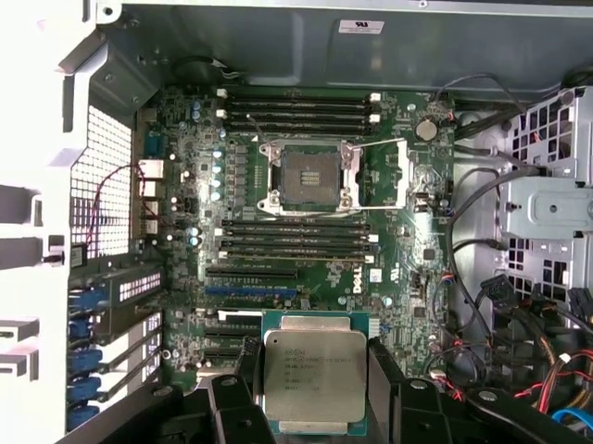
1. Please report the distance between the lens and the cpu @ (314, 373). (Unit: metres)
0.15
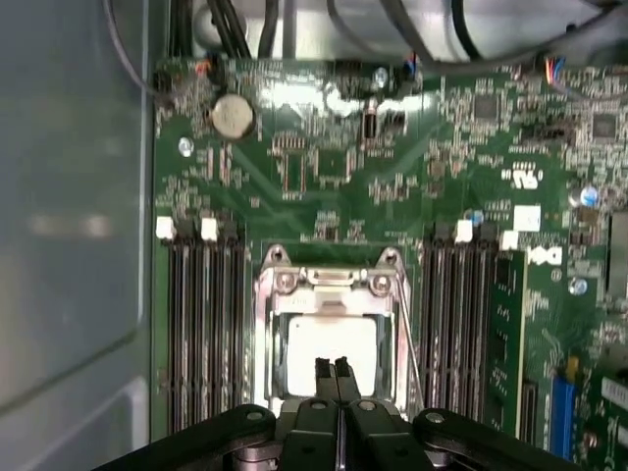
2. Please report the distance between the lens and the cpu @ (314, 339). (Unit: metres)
0.19
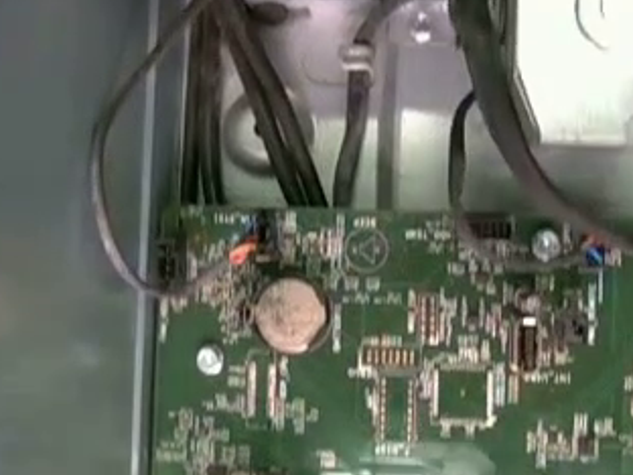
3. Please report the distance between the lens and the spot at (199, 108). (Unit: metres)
0.25
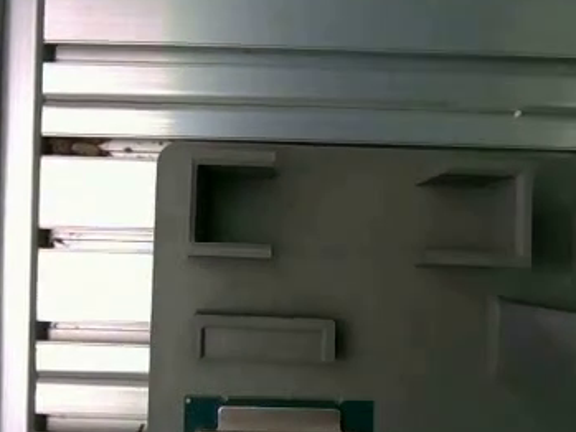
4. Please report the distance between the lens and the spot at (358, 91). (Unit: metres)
0.29
